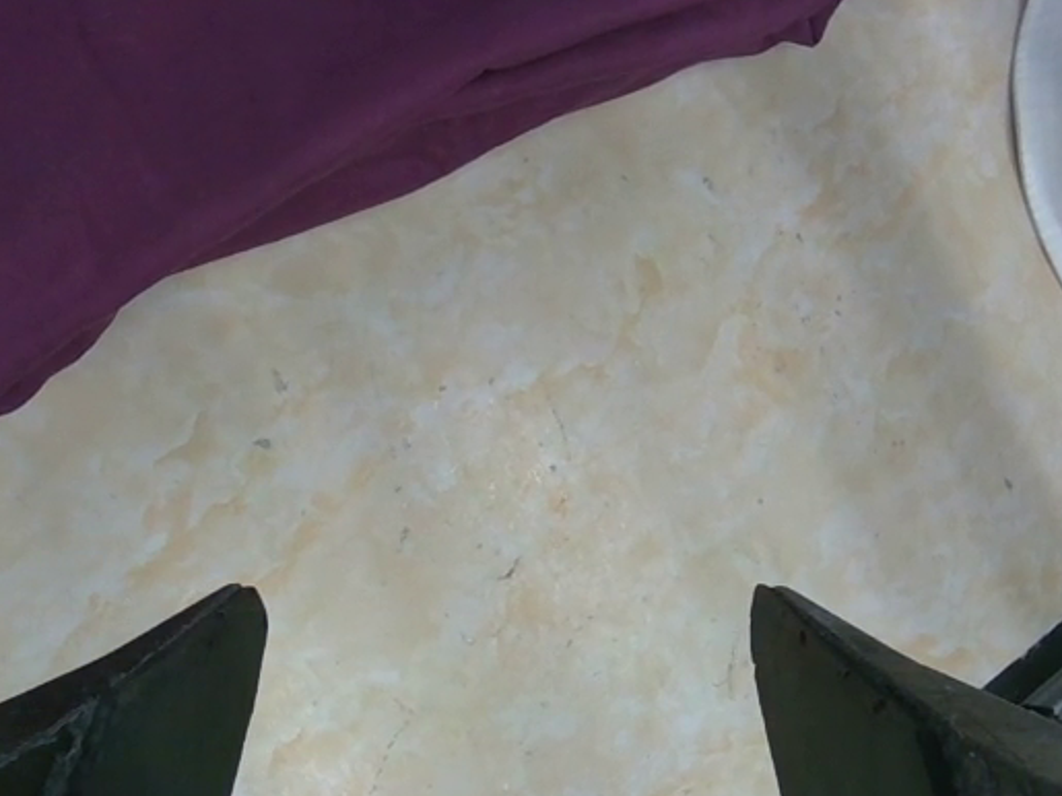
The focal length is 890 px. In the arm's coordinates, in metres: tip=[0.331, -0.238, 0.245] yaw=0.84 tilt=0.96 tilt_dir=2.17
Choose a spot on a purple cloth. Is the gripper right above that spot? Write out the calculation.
Purple cloth: at (95, 126)
Spot straight below the gripper: (327, 541)
Error right in the picture ≈ -0.082 m
Error up in the picture ≈ 0.128 m
Picture right, in the arm's axes = (cos(yaw), sin(yaw)) = (cos(0.84), sin(0.84)) = (0.667, 0.745)
Picture up, in the arm's axes = (-sin(yaw), cos(yaw)) = (-0.745, 0.667)
Move = error right × picture right + error up × picture up = -0.082 × (0.667, 0.745) + 0.128 × (-0.745, 0.667) = (-0.150, 0.024) m
Goal = tip + move = (0.331, -0.238) + (-0.150, 0.024) = (0.181, -0.214) m
Distance to move = √((-0.150)² + 0.024²) = 0.152 m
Lined up (within 0.02 m)? 0.152 ≥ 0.02, so no
